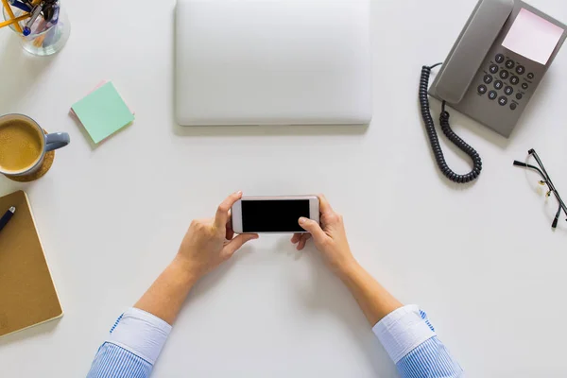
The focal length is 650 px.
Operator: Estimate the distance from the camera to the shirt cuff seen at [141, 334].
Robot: About 100.0 centimeters
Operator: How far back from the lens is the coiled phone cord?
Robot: About 107.8 centimeters
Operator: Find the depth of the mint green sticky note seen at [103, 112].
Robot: About 106.5 centimeters
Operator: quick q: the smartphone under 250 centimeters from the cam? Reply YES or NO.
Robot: YES
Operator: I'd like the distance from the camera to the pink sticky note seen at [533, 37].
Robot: About 104.5 centimeters
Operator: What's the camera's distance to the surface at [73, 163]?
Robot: About 106.3 centimeters
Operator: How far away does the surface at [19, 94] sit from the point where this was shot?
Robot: About 106.5 centimeters
